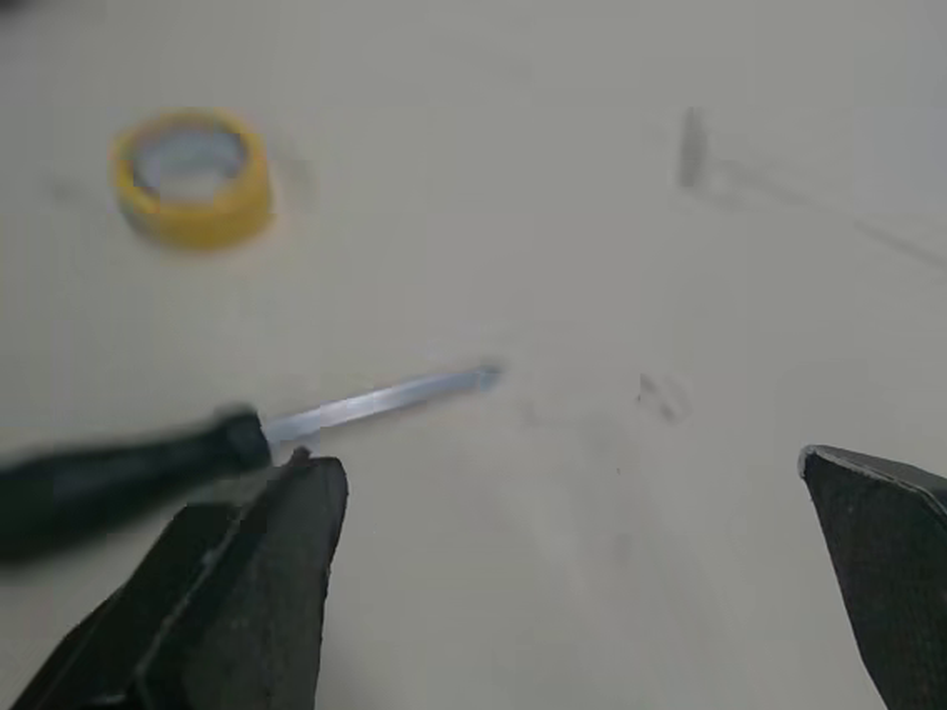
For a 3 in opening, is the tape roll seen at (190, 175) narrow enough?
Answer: Yes
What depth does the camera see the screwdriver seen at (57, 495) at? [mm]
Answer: 159 mm.
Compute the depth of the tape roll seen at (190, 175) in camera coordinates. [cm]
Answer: It's 22.8 cm away.
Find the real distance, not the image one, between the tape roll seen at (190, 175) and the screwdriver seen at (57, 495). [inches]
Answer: Roughly 4.9 in.
